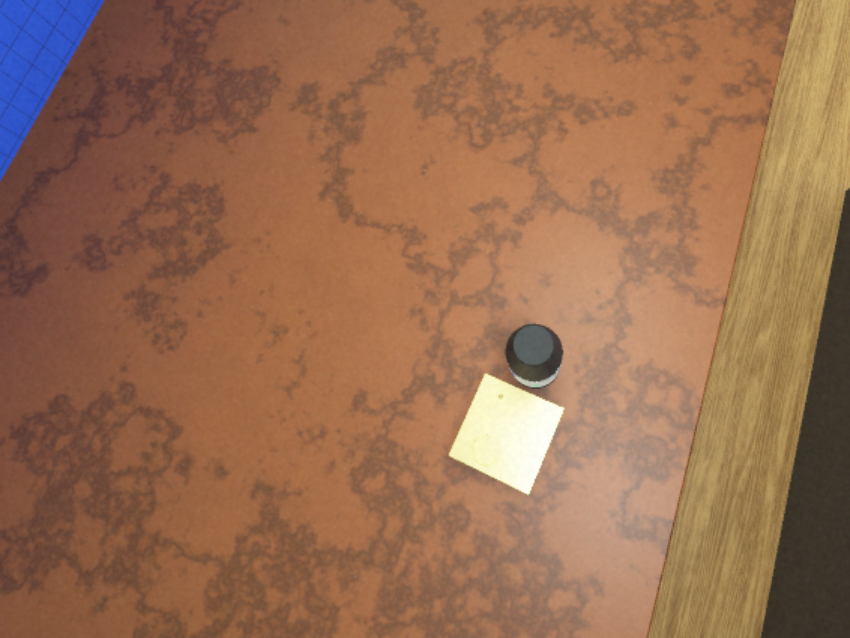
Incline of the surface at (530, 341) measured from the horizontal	0°
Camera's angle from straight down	18°
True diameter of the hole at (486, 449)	3 centimeters
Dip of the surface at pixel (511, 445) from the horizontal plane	0°
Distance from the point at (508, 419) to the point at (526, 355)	10 centimeters
